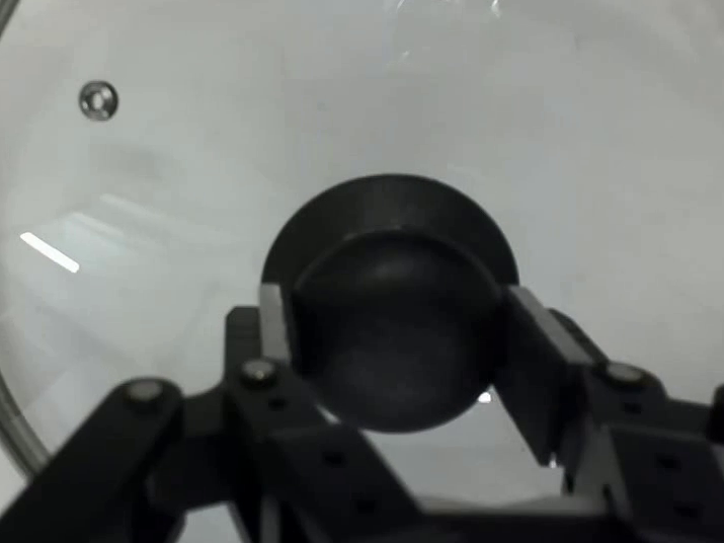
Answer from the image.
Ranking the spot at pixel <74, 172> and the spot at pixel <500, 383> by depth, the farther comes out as the spot at pixel <74, 172>.
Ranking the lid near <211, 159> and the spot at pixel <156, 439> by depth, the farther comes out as the lid near <211, 159>.
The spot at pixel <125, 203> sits 8.9 inches from the camera.
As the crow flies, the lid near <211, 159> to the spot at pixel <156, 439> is 5.3 inches.
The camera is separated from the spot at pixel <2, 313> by 9.2 inches.
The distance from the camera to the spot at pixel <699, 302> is 9.3 inches.
